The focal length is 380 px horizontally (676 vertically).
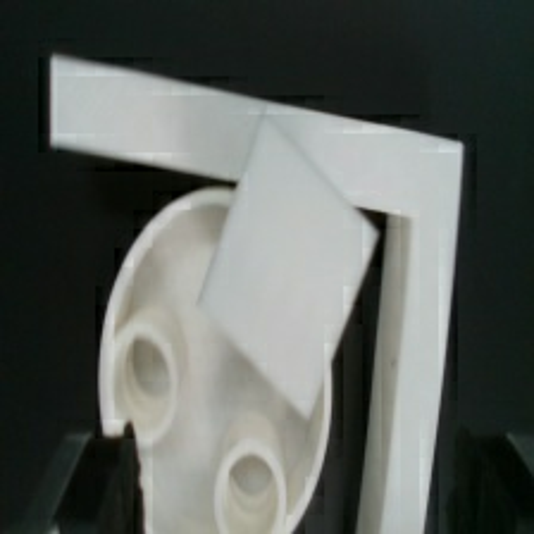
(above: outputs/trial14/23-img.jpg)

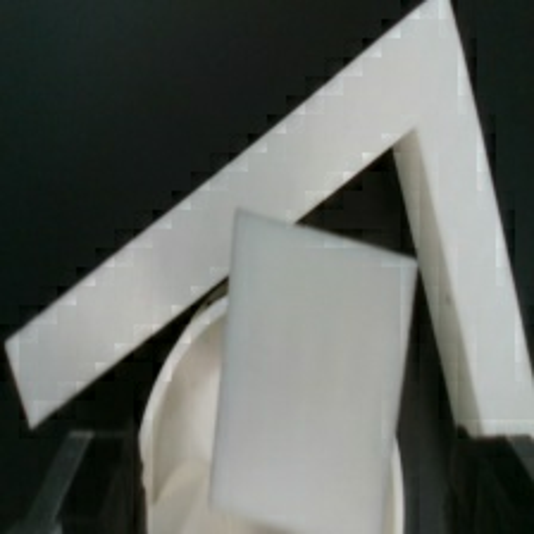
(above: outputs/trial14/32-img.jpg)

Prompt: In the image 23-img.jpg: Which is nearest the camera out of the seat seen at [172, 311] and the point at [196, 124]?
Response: the point at [196, 124]

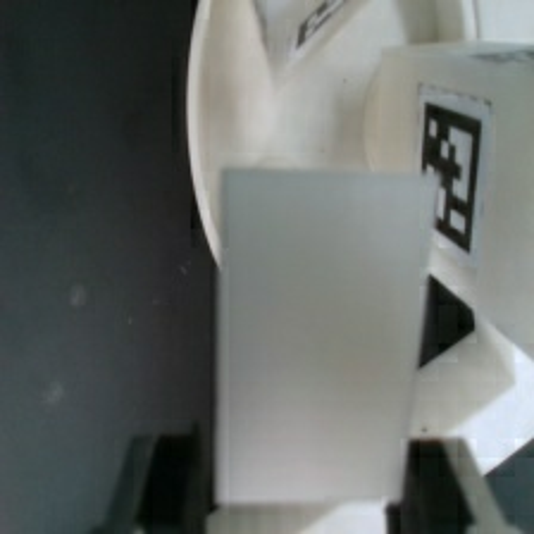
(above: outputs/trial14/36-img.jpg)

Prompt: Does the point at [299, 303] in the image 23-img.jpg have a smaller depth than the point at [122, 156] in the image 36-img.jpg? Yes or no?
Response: yes

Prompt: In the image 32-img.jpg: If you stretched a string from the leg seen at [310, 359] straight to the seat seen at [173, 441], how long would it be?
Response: 10.7 centimeters

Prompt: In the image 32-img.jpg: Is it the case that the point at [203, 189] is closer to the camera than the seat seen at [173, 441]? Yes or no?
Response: yes

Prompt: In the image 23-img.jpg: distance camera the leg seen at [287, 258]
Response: 10.0 centimeters

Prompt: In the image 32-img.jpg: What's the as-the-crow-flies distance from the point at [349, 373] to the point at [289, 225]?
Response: 2.0 centimeters

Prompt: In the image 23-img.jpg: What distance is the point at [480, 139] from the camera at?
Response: 19.2 centimeters

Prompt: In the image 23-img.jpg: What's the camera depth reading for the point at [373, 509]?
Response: 18.6 centimeters

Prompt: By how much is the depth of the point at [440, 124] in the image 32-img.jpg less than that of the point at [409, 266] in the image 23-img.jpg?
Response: 3.4 centimeters

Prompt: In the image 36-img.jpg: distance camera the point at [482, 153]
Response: 9.8 centimeters

